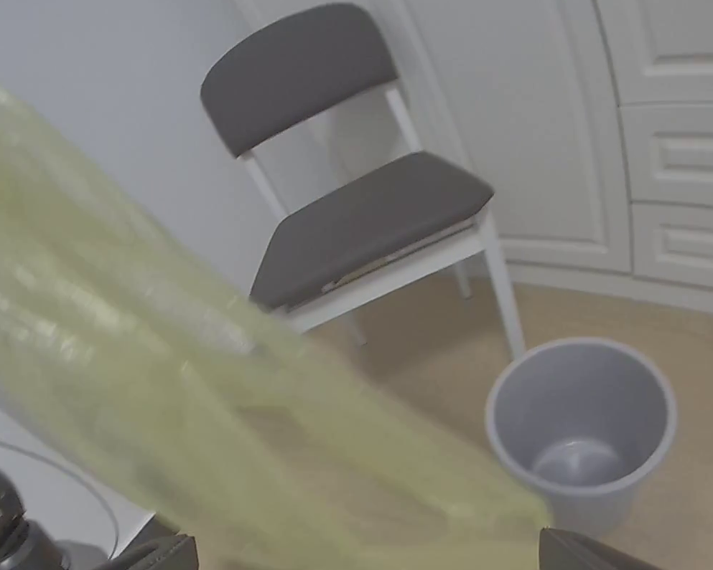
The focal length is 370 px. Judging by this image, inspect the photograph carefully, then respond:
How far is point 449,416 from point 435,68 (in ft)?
2.367

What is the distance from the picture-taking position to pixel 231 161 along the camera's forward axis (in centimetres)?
114.1

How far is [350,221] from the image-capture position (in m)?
0.611

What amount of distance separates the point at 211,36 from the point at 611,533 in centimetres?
155.4

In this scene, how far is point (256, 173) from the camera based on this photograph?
32.26 inches

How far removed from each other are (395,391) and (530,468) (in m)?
0.385

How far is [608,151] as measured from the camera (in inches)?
23.28

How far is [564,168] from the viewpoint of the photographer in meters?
0.677

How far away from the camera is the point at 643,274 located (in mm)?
680

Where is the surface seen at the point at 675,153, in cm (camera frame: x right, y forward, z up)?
(52.6, 50.1, 24.3)

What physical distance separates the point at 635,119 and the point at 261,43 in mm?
696

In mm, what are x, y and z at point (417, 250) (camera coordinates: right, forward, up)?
(88, 539, 51)

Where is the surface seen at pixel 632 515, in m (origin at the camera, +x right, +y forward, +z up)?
(0.428, 0.412, -0.333)

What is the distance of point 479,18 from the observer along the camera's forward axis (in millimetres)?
589

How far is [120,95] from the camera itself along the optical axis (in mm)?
891

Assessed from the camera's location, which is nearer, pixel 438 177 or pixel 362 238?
pixel 362 238

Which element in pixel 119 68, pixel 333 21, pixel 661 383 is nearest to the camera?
pixel 661 383

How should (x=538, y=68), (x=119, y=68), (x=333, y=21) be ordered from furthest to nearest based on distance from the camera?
(x=119, y=68), (x=333, y=21), (x=538, y=68)

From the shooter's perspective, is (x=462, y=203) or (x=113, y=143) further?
(x=113, y=143)

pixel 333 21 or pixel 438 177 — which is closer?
pixel 438 177

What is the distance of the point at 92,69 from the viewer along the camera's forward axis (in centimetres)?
82.2

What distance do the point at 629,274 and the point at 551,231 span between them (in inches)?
7.86

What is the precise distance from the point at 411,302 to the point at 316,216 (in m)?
0.507
